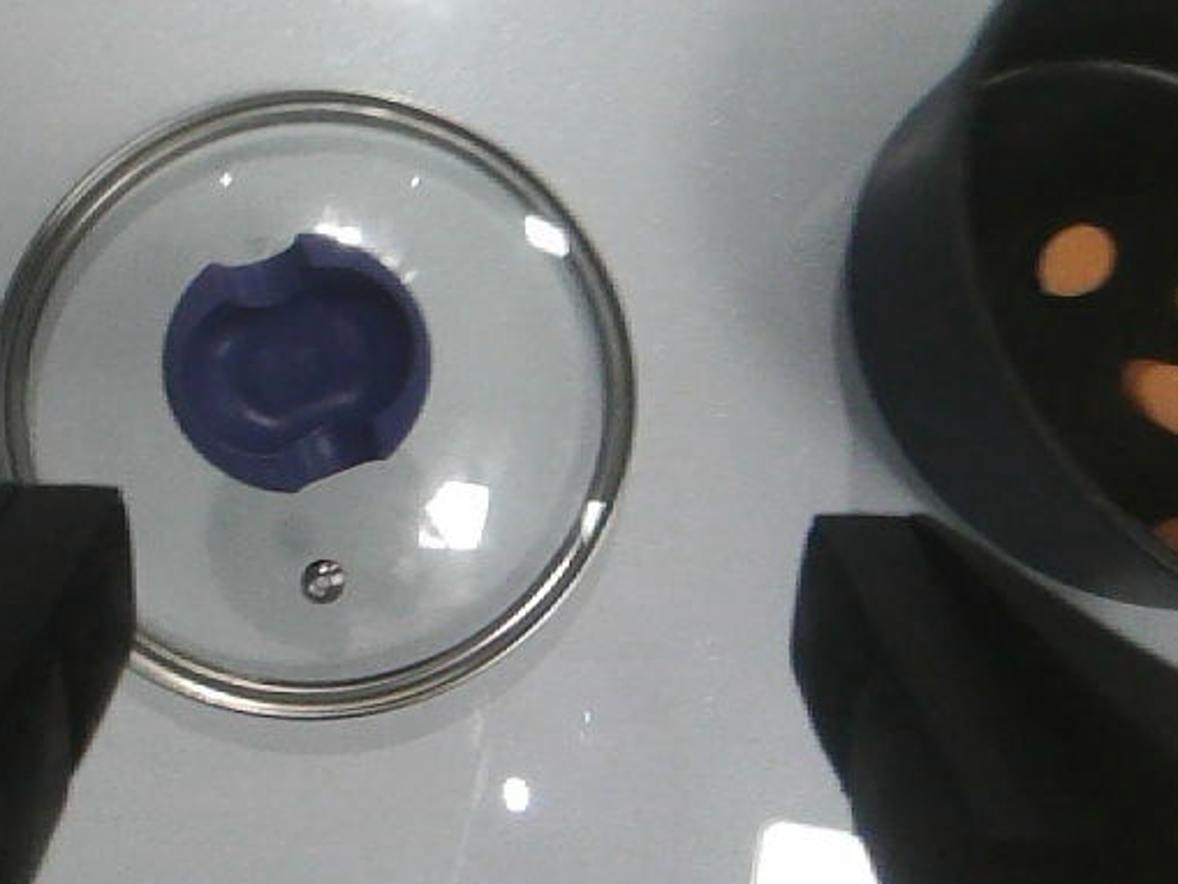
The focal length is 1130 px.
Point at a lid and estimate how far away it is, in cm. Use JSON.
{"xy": [313, 322], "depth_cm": 26.9}
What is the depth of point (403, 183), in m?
0.33
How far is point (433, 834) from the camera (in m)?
0.29
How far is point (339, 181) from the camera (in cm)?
32.9
